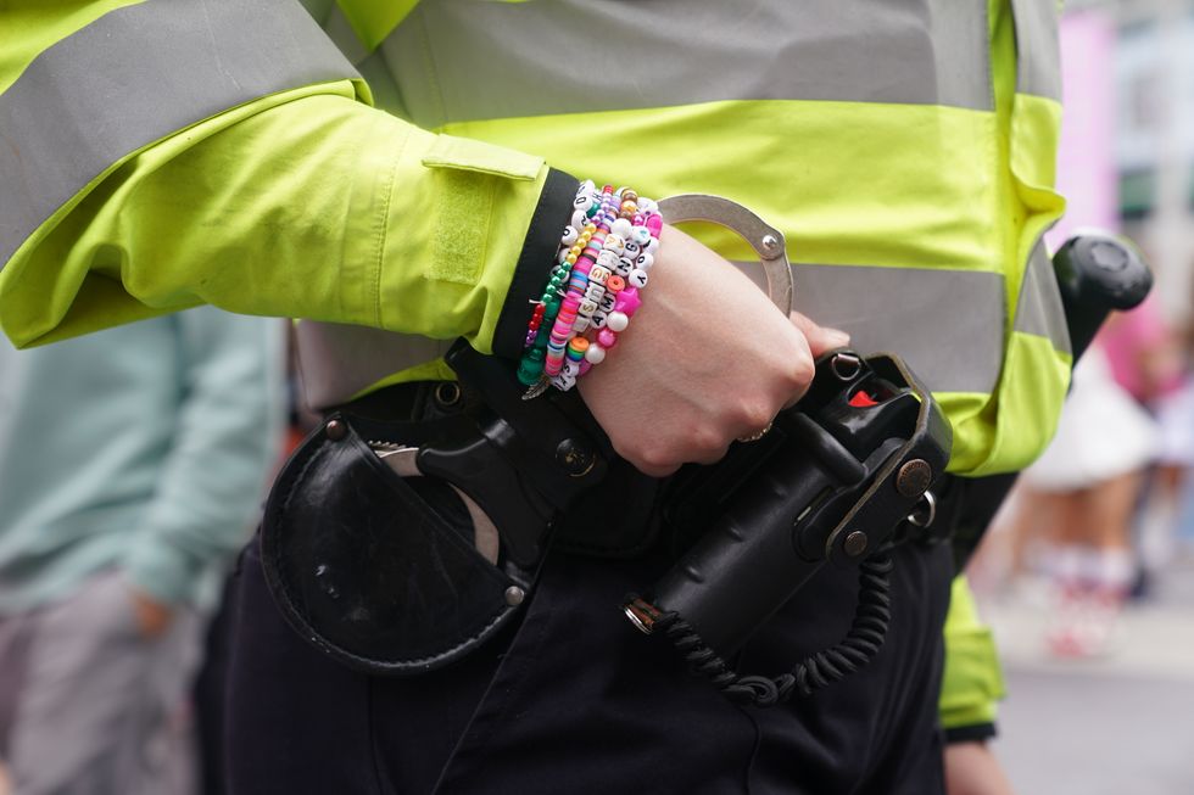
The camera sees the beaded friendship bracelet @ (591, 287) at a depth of 63.9 centimetres.
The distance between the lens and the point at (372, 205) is 64.2 centimetres.
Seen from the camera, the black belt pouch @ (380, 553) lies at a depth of 69.9 centimetres.
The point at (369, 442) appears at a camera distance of 70.4 centimetres.
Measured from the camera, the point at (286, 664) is 72.0 centimetres away.
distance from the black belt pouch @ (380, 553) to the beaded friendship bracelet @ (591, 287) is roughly 12.9 centimetres
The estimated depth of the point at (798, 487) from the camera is 67.7 centimetres.
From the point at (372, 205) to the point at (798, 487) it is 16.9 centimetres.
